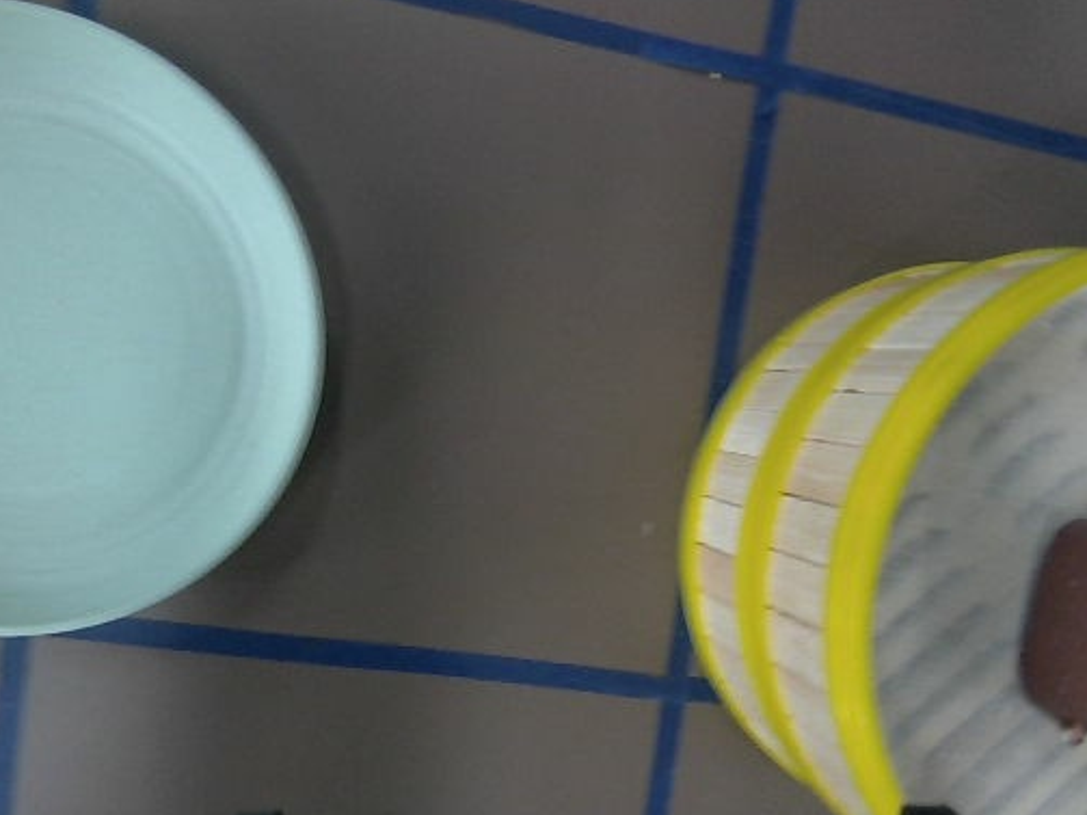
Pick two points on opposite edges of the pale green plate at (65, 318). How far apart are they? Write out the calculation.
Actual size ~ 19.7 cm
Opposite edges: (65, 14), (65, 628)
Size in the image = 628 - 14 = 614 px
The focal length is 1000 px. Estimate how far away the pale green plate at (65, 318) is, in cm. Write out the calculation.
Distance = focal length * actual size / size in the image = 1000 * 19.7 / 614 = 32.1 cm
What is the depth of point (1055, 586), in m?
0.315
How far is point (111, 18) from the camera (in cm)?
34.0
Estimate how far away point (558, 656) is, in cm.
38.5
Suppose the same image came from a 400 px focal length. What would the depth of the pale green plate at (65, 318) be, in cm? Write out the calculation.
Distance = focal length * actual size / size in the image = 400 * 19.7 / 614 = 12.8 cm
